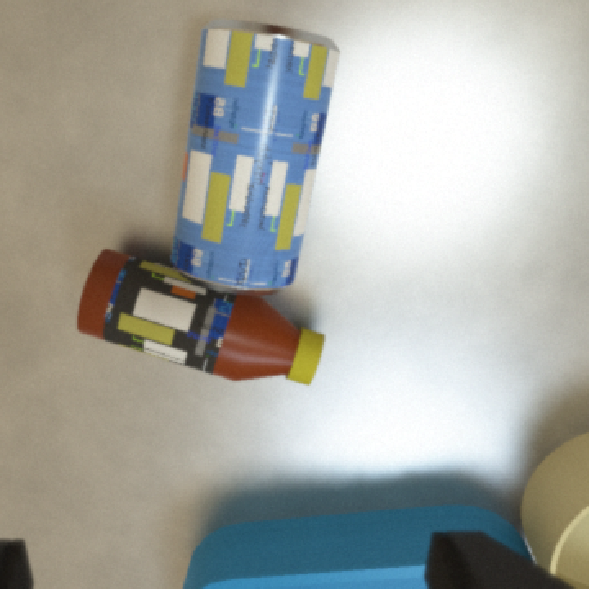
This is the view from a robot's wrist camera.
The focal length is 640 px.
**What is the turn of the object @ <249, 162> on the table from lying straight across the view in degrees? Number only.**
79

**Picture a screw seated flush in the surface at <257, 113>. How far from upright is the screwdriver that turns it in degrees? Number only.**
3

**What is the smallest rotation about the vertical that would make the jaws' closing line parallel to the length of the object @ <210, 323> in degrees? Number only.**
17

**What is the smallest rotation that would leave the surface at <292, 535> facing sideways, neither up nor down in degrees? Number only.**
0

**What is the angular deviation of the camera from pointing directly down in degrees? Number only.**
17

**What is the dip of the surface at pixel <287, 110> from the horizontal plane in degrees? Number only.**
26

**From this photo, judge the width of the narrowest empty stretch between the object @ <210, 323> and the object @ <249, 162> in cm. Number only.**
0.6

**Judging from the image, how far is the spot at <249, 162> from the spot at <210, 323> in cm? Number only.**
8.9

